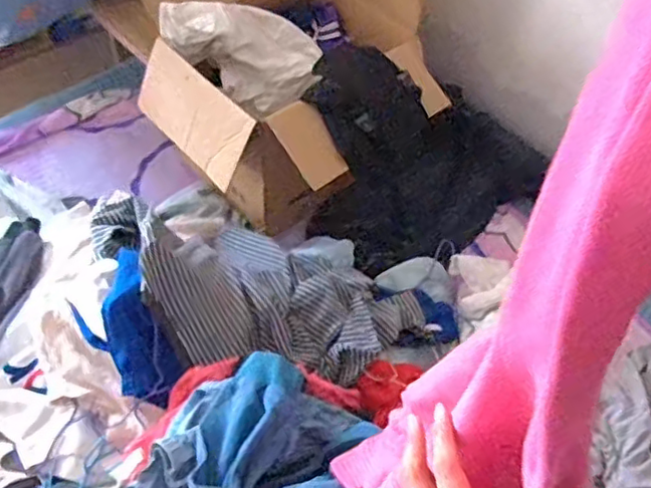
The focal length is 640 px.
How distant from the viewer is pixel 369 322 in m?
1.05

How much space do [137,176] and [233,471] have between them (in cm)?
80.8

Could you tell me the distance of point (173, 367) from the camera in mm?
969

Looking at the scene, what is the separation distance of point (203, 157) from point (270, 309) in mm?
331

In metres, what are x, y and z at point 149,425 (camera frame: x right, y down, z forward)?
(-0.263, 0.271, 0.956)

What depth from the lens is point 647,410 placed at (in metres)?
1.07

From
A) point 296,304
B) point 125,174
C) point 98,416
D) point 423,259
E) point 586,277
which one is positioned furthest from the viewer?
point 125,174

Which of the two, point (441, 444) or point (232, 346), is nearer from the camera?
point (441, 444)

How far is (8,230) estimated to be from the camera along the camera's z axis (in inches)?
46.08

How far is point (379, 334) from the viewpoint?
1.04m

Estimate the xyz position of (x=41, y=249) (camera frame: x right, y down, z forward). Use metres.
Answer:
(-0.511, 0.010, 1.157)

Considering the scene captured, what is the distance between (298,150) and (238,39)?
11.20 inches

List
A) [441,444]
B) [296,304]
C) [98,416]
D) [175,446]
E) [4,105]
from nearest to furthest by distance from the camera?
[441,444] → [175,446] → [98,416] → [296,304] → [4,105]

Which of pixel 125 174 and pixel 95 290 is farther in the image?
pixel 125 174

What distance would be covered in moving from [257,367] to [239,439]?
0.10 meters

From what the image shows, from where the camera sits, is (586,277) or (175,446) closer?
(586,277)

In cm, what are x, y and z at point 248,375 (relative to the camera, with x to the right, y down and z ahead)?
(-10.5, 17.9, 87.4)

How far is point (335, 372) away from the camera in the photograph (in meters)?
1.04

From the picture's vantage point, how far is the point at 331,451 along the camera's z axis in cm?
88.0

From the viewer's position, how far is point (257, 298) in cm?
100.6

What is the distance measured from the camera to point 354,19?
131.7 centimetres

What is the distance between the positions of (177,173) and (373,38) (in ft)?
1.66

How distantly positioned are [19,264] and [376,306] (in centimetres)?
62.2
